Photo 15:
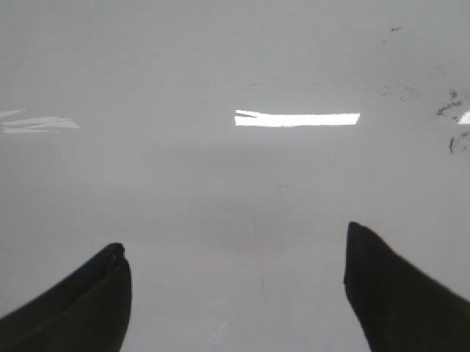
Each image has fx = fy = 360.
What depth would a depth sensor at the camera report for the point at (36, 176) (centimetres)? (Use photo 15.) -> 37.6 centimetres
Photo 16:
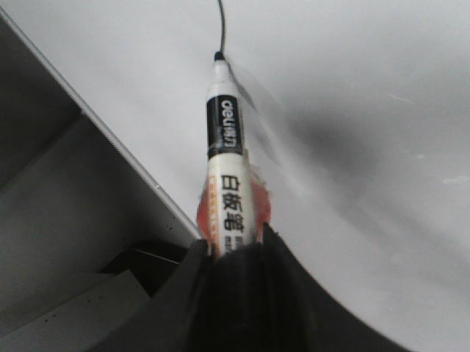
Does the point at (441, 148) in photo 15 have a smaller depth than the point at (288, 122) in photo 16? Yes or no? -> no
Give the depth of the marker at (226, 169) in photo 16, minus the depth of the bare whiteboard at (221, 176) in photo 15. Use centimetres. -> -23.7 centimetres
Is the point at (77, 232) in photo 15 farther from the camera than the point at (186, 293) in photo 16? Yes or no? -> yes
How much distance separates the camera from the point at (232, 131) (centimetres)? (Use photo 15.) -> 35.2 centimetres
